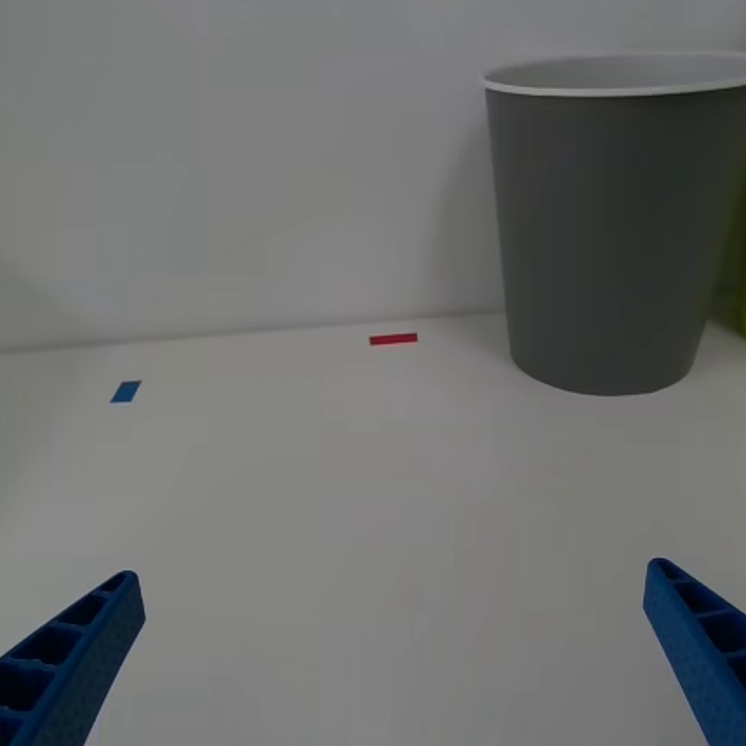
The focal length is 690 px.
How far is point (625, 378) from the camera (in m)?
0.52
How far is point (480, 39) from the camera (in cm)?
55.9
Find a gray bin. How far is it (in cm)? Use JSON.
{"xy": [621, 232], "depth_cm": 44.8}
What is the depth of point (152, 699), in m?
0.32
